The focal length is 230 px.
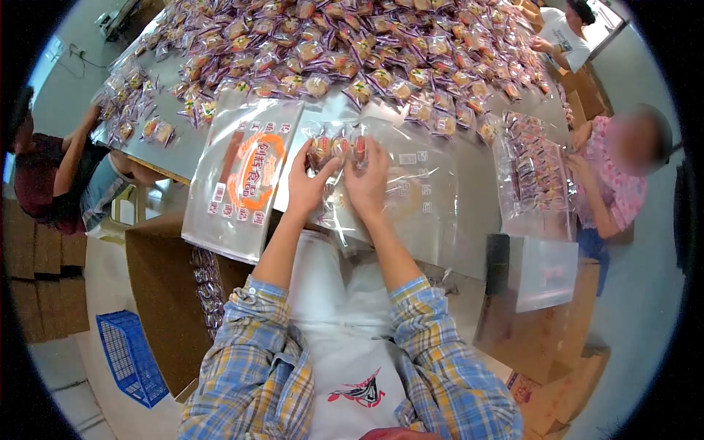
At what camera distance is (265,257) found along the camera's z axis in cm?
35.5

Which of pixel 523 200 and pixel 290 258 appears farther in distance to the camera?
pixel 523 200

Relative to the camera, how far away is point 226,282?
83.7 centimetres

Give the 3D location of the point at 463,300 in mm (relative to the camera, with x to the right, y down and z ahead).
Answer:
(757, 541, 1260)

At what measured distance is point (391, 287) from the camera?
39.4 centimetres

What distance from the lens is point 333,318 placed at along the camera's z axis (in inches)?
18.88

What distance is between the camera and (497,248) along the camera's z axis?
501 millimetres

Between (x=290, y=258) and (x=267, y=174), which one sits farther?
(x=267, y=174)

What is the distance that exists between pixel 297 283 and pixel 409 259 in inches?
10.93

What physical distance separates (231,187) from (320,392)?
44.9 centimetres

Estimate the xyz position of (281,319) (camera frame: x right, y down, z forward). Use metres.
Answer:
(-0.105, 0.162, 0.325)

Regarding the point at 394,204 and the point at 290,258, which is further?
the point at 394,204

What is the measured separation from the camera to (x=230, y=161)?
47.5 centimetres

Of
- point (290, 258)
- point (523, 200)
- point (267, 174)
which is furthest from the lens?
point (523, 200)

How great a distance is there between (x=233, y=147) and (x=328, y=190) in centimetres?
26.3

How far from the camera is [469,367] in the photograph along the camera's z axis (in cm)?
22.0

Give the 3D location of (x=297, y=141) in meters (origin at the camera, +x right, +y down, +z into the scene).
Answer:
(-0.117, -0.177, 0.498)

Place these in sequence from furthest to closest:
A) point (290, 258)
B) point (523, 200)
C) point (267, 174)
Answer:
1. point (523, 200)
2. point (267, 174)
3. point (290, 258)

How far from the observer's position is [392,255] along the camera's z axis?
1.312 feet

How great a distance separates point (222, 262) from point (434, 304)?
85.5 centimetres

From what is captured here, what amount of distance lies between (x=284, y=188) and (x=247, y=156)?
0.398 feet

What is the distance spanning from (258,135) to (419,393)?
1.941ft

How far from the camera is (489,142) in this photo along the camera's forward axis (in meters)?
0.529
